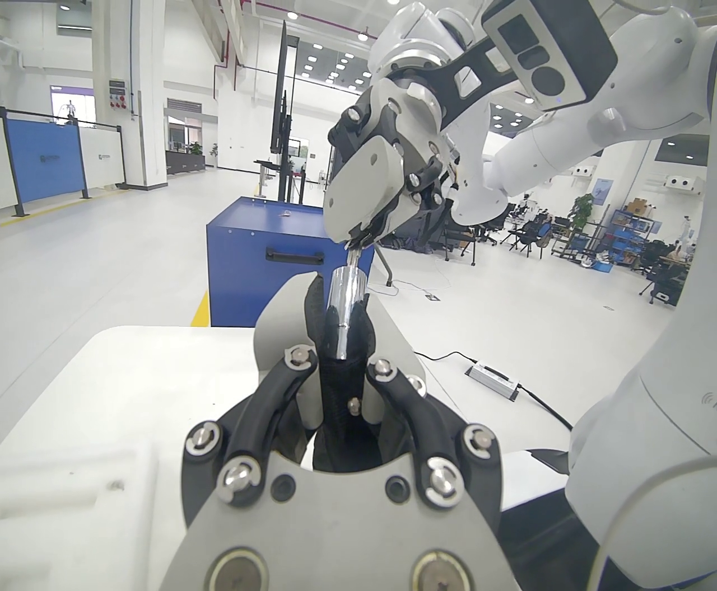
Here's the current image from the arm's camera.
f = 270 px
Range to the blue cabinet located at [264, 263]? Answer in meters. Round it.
About 0.65 m from the camera.
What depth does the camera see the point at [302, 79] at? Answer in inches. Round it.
I'd say 224 in.
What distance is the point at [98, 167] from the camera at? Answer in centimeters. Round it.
The point at [98, 167] sits about 424 cm away.
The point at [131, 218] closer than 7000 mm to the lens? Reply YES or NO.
YES
